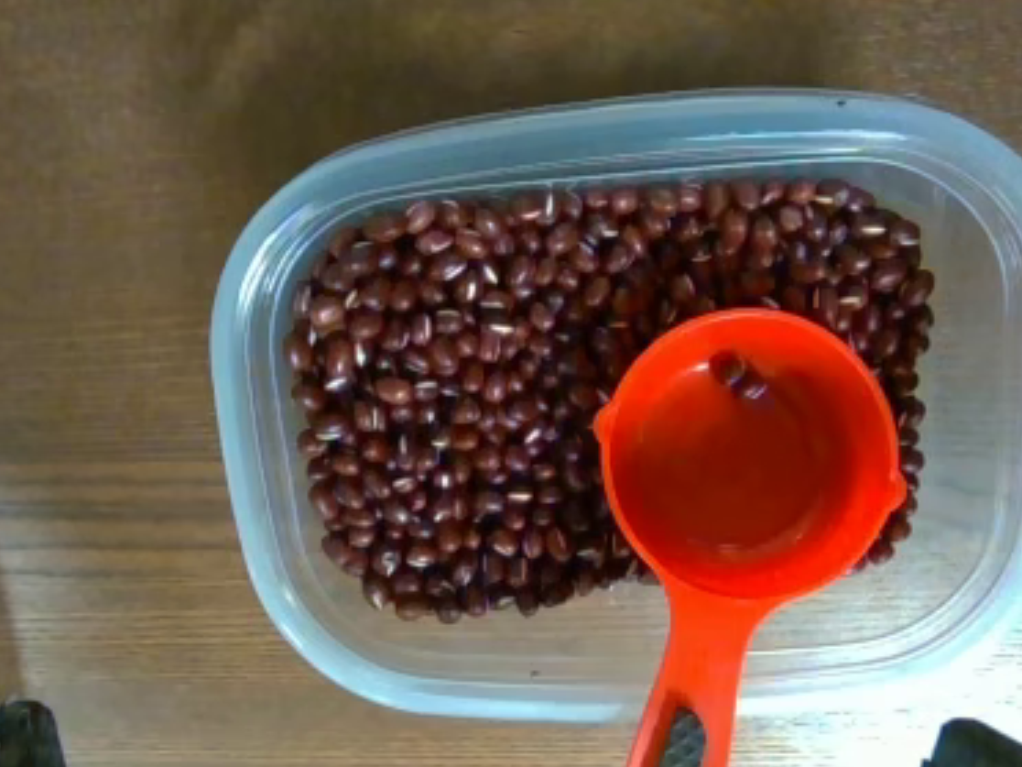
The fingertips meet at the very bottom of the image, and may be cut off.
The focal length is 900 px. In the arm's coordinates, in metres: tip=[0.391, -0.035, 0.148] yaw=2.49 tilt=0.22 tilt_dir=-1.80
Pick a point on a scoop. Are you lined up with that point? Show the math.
Scoop: pixel (751, 485)
Spot straight below the gripper: (550, 481)
Offset right in the image ≈ 0.044 m
Offset up in the image ≈ 0.001 m
Image right, in the arm's axes = (cos(yaw), sin(yaw)) = (cos(2.49), sin(2.49)) = (-0.795, 0.606)
Image up, in the arm's axes = (-sin(yaw), cos(yaw)) = (-0.606, -0.795)
Move = offset right × image right + offset up × image up = 0.044 × (-0.795, 0.606) + 0.001 × (-0.606, -0.795) = (-0.036, 0.026) m
Target = tip + move = (0.391, -0.035) + (-0.036, 0.026) = (0.355, -0.009) m
Length of the move = √((-0.036)² + 0.026²) = 0.044 m
Lined up (within 0.02 m)? 0.044 ≥ 0.02, so no
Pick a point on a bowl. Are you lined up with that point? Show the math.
Bowl: pixel (1001, 529)
Spot straight below the gripper: (550, 481)
Offset right in the image ≈ 0.089 m
Offset up in the image ≈ -0.001 m
Image right, in the arm's axes = (cos(yaw), sin(yaw)) = (cos(2.49), sin(2.49)) = (-0.795, 0.606)
Image up, in the arm's axes = (-sin(yaw), cos(yaw)) = (-0.606, -0.795)
Move = offset right × image right + offset up × image up = 0.089 × (-0.795, 0.606) + (-0.001) × (-0.606, -0.795) = (-0.070, 0.055) m
Target = tip + move = (0.391, -0.035) + (-0.070, 0.055) = (0.321, 0.020) m
Length of the move = √((-0.070)² + 0.055²) = 0.089 m
Lined up (within 0.02 m)? 0.089 ≥ 0.02, so no
